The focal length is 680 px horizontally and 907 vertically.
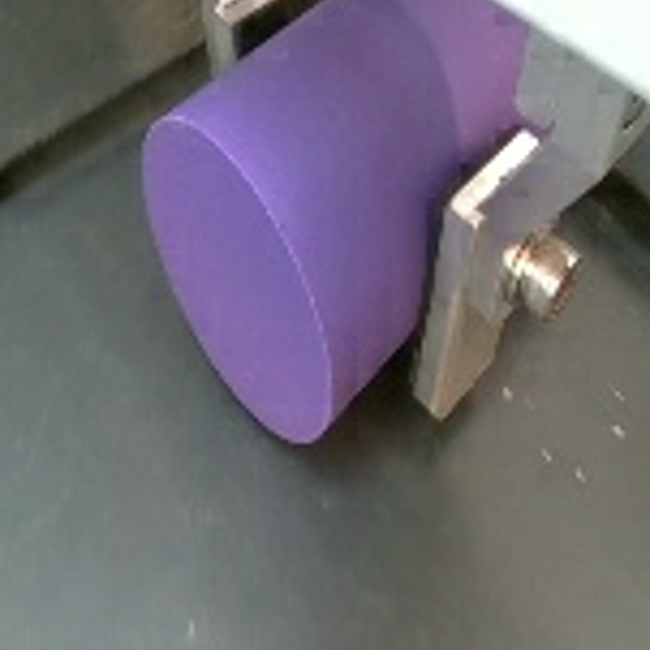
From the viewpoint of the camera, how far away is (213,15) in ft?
0.493

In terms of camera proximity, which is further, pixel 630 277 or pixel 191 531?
pixel 630 277

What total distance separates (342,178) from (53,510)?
74 mm

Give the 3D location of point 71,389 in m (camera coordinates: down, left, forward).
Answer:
(0.011, 0.055, 0.145)

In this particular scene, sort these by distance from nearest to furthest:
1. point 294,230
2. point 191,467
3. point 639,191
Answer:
point 294,230 < point 191,467 < point 639,191

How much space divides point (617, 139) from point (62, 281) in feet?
0.397

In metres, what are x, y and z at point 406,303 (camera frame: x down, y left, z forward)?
(-0.003, -0.016, 0.131)

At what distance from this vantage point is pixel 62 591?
0.123 m

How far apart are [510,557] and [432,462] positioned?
0.069ft

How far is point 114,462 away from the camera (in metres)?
0.137

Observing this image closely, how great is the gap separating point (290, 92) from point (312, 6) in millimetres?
40

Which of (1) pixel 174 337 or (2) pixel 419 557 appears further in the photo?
(1) pixel 174 337

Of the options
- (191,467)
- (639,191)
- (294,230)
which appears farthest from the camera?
(639,191)

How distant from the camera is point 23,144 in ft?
0.555

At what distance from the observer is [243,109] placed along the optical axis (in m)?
0.121

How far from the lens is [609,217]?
0.178m

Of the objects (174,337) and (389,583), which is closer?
(389,583)

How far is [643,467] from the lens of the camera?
14.2 cm

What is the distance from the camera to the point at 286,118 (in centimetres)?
12.0

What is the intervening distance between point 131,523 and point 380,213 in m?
0.066

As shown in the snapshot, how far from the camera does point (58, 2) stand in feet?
0.564

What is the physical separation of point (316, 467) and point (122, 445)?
4.1 cm

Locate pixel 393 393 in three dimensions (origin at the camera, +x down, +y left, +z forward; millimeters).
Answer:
(12, -15, 148)
